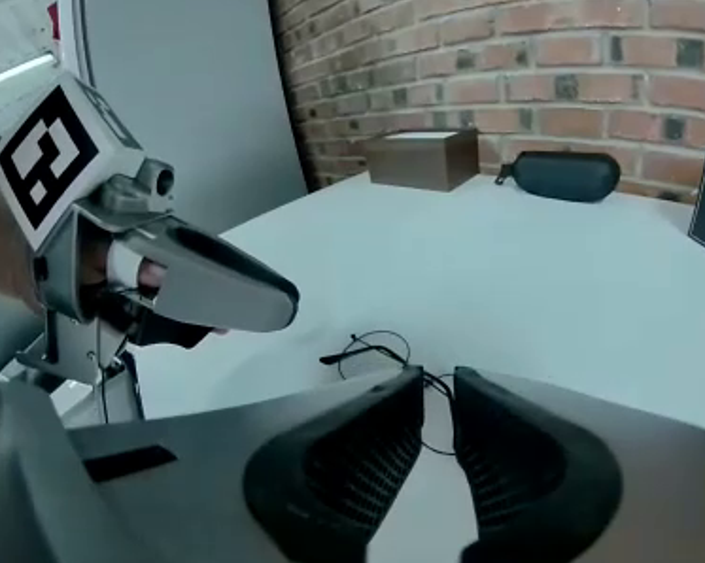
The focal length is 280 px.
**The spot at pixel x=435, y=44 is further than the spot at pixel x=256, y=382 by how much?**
0.167 m more distance.

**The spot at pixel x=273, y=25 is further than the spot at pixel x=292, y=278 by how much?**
0.369 m more distance.

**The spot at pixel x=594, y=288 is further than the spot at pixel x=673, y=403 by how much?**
0.096 m more distance.

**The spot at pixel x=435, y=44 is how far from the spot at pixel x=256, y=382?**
Approximately 0.604 m.

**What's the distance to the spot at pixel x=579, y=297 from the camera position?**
The depth is 0.201 m.

